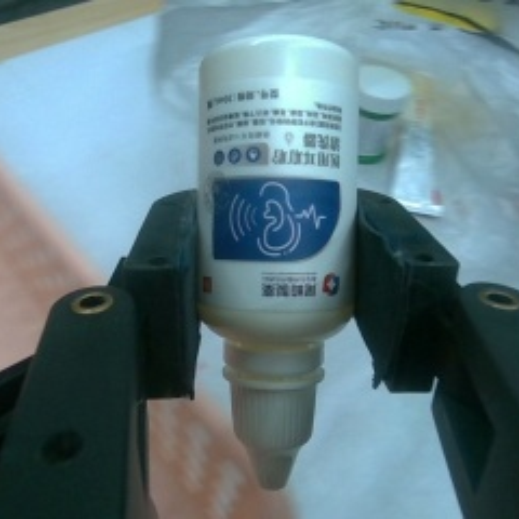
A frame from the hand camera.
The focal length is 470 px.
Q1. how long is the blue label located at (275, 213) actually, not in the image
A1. That's around 1.0 in.

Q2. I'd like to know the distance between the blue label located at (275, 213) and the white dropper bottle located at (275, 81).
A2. Just about 1.0 in.

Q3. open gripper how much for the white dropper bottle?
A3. Around 1.2 in, I'd say.

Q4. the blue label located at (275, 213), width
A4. Maybe 0.6 in.

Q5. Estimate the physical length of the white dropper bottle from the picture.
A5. around 3.6 in

